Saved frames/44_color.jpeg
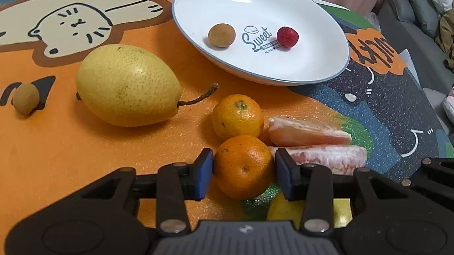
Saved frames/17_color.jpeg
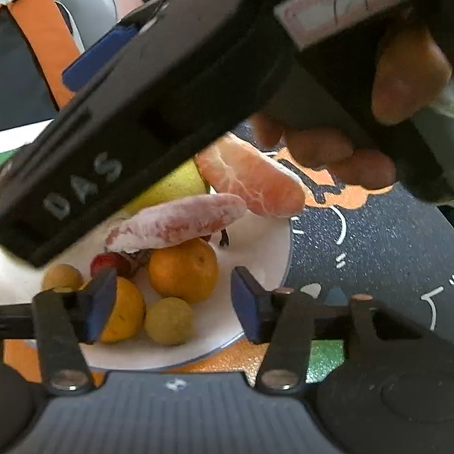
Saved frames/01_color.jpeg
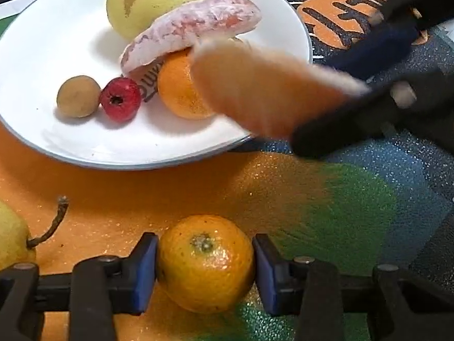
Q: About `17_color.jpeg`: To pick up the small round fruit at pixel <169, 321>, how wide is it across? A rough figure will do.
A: 3 cm
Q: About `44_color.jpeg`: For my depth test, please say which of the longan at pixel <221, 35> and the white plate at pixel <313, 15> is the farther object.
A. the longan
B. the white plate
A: B.
